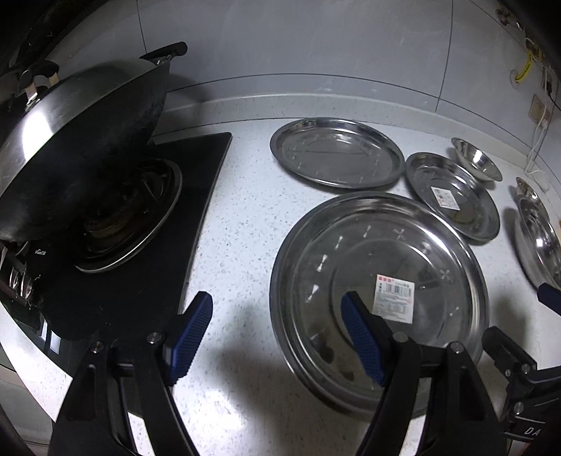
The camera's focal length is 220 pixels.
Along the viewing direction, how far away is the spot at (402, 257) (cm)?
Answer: 18.1 cm
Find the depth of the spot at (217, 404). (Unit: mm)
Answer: 117 mm
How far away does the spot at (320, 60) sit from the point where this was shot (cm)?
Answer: 27.7 cm
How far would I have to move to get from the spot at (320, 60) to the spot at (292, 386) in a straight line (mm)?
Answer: 440 mm
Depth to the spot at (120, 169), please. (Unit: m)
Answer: 0.163 m
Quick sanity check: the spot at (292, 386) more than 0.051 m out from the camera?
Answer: yes
